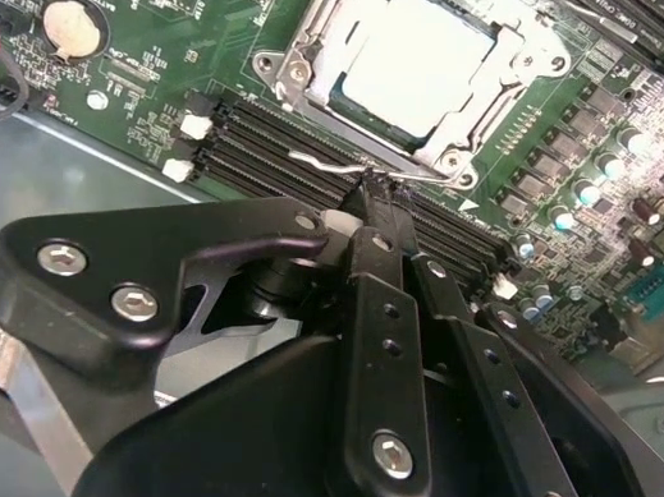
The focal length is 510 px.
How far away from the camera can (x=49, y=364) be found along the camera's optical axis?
0.07 metres

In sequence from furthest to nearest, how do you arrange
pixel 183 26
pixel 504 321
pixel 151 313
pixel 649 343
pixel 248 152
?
pixel 649 343
pixel 248 152
pixel 183 26
pixel 504 321
pixel 151 313

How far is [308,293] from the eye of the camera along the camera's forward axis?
4.41 inches

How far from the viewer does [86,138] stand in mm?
208

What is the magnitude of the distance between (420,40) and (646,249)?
0.454 feet

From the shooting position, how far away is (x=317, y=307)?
0.365 feet

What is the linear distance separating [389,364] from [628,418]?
6.78 inches

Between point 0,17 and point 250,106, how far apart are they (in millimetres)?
89

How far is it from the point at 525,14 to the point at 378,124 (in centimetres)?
6.5

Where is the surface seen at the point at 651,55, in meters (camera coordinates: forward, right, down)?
(0.179, 0.116, -0.070)

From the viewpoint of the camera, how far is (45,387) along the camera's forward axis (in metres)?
0.07

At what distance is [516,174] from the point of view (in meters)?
0.21

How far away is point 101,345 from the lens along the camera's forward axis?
66 millimetres

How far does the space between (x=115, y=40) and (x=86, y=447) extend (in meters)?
0.17

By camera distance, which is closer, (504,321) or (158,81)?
(504,321)

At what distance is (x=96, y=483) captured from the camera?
5.3 centimetres

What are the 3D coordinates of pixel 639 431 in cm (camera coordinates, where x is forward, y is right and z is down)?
(19.5, 12.0, 7.1)

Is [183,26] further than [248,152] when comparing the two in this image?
No

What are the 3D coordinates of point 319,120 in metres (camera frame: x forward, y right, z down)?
(0.199, -0.005, -0.051)

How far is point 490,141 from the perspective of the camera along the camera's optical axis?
202mm

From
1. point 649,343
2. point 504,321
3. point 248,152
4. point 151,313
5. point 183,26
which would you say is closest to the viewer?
point 151,313

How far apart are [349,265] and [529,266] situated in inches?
6.07

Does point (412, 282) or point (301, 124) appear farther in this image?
point (301, 124)
